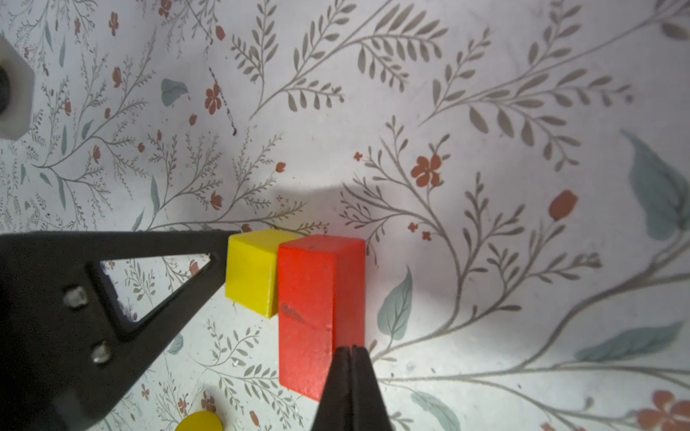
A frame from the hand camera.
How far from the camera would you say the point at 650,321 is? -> 8.0 cm
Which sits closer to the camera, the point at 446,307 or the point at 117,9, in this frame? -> The point at 446,307
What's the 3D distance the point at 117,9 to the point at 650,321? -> 36.4 cm
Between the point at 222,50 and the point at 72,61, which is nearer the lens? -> The point at 222,50
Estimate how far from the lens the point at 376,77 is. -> 11.7 cm
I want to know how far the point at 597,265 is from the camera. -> 8.5 cm
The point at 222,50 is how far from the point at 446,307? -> 18.4 cm
